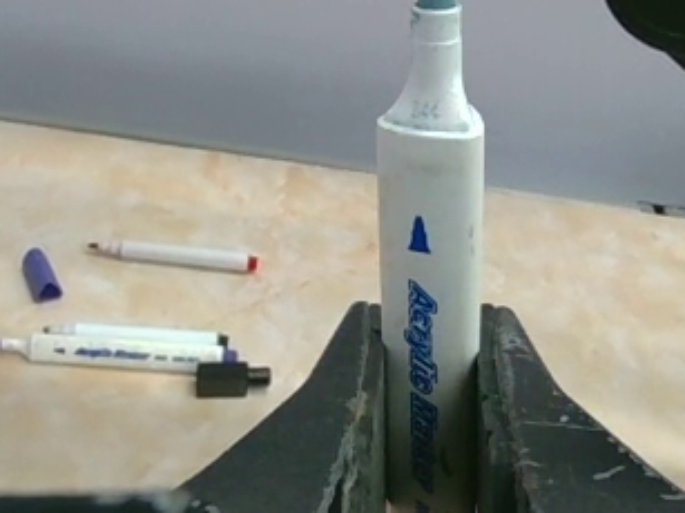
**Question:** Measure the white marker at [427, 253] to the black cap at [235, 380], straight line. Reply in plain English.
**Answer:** From the white marker at [427, 253] to the black cap at [235, 380] it is 0.346 m.

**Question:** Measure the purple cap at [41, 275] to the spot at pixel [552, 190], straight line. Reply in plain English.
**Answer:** From the purple cap at [41, 275] to the spot at pixel [552, 190] it is 0.382 m.

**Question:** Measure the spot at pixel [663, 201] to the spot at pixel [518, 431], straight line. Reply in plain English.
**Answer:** From the spot at pixel [663, 201] to the spot at pixel [518, 431] it is 0.665 m.

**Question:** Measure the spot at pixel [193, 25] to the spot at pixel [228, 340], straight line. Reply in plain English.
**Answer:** From the spot at pixel [193, 25] to the spot at pixel [228, 340] it is 0.274 m.

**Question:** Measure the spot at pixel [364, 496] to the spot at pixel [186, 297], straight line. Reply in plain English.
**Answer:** From the spot at pixel [364, 496] to the spot at pixel [186, 297] it is 0.433 m.

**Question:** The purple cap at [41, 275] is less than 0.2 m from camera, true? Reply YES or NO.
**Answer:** NO

